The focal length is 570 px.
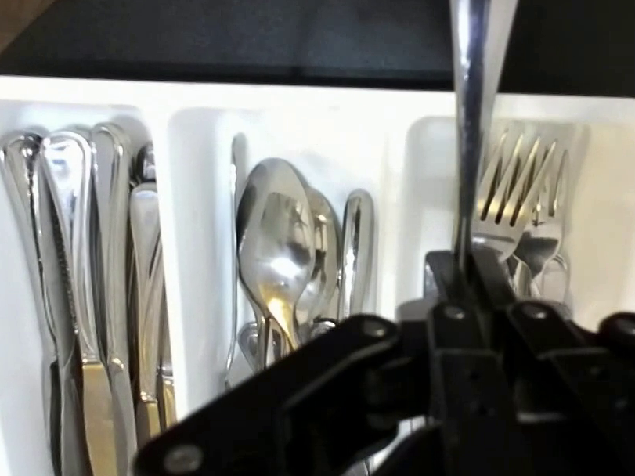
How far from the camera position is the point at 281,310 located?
0.906 feet

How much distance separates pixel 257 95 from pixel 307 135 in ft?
0.108

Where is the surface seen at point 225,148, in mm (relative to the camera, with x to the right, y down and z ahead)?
(-42, -41, 268)

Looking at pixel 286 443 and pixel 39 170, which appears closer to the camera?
pixel 286 443

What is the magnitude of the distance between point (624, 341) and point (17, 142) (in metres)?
0.258

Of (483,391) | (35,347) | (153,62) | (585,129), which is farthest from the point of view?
(35,347)

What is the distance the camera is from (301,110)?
9.17 inches

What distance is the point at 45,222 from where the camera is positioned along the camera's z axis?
28.0 centimetres

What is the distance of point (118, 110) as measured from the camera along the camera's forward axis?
269 mm

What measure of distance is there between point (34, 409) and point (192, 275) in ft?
0.386

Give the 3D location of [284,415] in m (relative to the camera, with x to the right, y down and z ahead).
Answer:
(-0.005, 0.029, 0.095)

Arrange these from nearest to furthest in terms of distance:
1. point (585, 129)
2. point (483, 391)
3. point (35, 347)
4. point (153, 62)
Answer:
point (483, 391)
point (585, 129)
point (153, 62)
point (35, 347)

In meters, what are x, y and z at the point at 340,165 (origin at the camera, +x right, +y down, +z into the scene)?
(0.011, -0.033, 0.262)

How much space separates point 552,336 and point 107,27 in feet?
0.782

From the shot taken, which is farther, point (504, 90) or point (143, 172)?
point (143, 172)

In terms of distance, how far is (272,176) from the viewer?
267mm

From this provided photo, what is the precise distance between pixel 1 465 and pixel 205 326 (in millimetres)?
120

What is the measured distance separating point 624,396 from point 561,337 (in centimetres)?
2.6

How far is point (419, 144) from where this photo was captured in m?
0.253

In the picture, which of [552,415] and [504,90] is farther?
[504,90]

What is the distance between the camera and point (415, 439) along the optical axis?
91 mm

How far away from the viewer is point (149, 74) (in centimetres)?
27.0

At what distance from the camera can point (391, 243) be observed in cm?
26.6
